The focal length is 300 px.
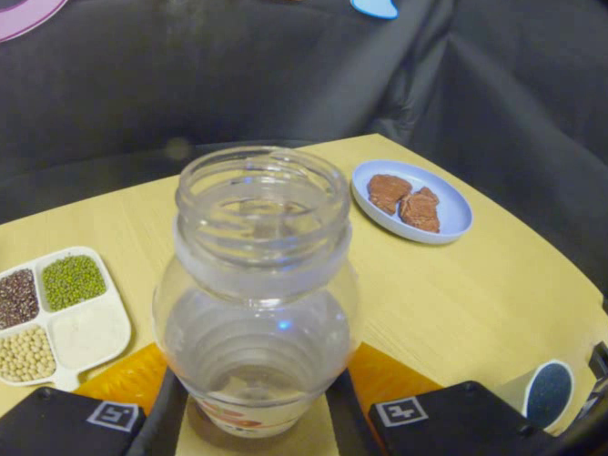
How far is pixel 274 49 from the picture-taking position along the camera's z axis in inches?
18.72

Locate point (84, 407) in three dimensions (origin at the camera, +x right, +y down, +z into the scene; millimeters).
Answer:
(-64, 65, 56)

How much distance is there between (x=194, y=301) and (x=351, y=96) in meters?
0.71

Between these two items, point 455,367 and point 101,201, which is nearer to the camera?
point 455,367

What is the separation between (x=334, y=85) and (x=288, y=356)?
68.0 centimetres

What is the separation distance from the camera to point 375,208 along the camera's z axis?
0.37 m

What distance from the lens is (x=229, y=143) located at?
55.5 cm

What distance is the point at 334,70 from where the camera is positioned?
0.59 metres

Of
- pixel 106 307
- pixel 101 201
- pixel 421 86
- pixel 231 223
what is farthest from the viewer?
pixel 421 86

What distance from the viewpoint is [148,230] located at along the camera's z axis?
29.0 centimetres

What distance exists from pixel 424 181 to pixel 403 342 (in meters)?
0.33

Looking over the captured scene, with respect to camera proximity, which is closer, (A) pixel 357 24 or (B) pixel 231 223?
(B) pixel 231 223

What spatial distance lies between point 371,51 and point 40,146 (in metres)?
0.75

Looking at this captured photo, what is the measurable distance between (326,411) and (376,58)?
0.80 meters

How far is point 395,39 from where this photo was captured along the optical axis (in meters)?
0.62

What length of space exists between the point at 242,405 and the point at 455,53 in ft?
3.79

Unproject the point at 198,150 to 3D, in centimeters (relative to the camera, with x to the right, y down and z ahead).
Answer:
(-19.7, -17.0, 52.5)

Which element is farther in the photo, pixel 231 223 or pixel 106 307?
pixel 106 307

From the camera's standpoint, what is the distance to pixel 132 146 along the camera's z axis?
0.44m

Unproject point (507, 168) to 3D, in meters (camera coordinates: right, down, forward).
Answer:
(0.704, -0.218, 0.824)

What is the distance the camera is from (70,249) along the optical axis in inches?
8.71

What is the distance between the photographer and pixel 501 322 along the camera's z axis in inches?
11.11

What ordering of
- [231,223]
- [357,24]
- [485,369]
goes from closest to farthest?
[231,223] < [485,369] < [357,24]
